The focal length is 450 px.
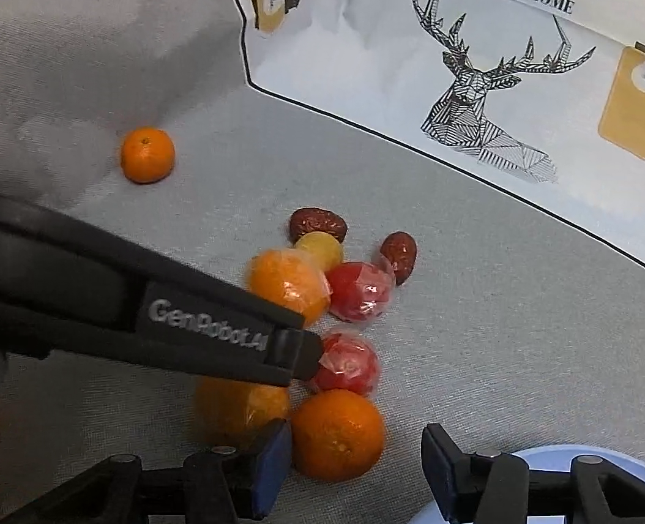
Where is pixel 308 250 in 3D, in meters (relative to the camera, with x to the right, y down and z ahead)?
(-0.007, -0.006, 0.235)

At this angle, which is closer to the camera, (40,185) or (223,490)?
(223,490)

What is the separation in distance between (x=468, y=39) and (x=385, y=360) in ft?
1.160

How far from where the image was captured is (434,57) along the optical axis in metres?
0.417

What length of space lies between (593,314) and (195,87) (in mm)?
327

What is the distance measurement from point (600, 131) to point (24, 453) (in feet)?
1.587

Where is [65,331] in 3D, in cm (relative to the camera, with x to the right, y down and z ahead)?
(-4.2, 1.0, 6.6)

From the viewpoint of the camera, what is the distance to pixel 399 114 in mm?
389

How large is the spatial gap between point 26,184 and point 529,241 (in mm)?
330

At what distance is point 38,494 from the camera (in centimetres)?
14.6

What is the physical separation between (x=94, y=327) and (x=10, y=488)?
148mm

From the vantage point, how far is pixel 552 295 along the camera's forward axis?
0.263 meters

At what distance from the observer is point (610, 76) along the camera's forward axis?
1.166 ft

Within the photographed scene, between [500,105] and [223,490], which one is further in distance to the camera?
[500,105]

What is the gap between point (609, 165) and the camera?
13.96 inches

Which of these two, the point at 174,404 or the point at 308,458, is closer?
the point at 308,458

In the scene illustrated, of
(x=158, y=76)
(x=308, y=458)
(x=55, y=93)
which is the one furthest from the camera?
(x=158, y=76)

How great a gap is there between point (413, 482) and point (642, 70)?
42.9 cm

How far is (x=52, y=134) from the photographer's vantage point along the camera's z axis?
0.788ft

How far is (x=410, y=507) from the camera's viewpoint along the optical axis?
0.164m

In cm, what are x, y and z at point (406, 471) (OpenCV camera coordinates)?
(3.5, 8.7, 17.6)

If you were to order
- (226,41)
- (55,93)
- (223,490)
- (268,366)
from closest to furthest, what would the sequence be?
(223,490) < (268,366) < (55,93) < (226,41)

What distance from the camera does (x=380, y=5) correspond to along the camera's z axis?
0.428 meters
